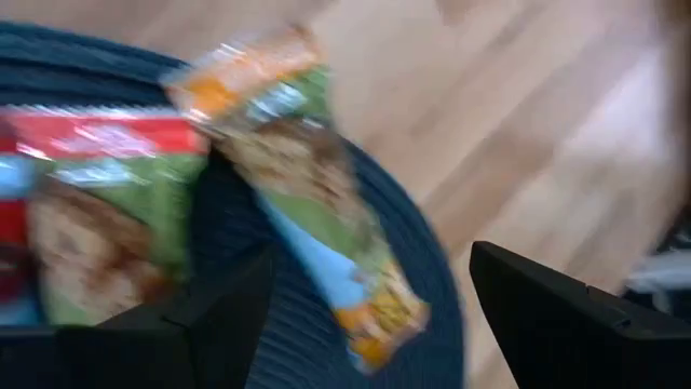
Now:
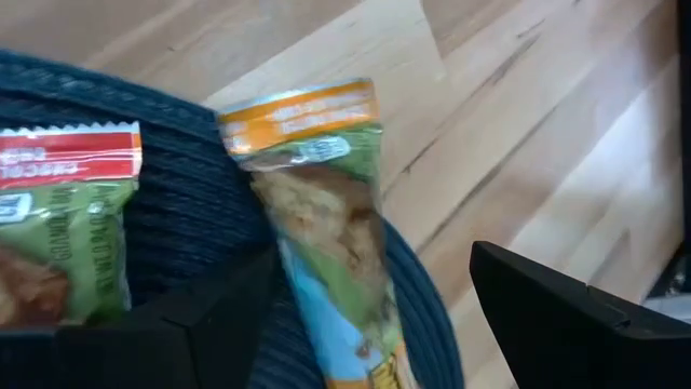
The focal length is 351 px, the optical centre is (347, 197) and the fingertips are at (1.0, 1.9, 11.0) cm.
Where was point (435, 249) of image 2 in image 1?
[439, 207]
